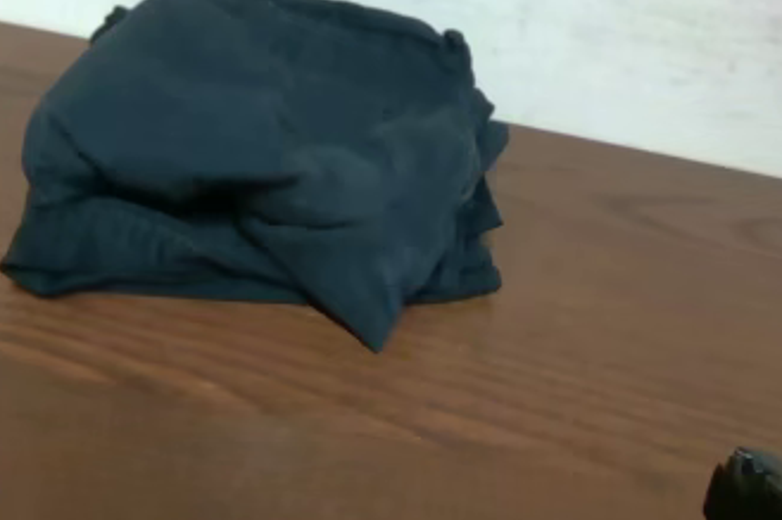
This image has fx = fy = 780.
Is the arm lined up on the black fabric located at (267, 138), give or take 0.03 metres? Answer yes or no.
no
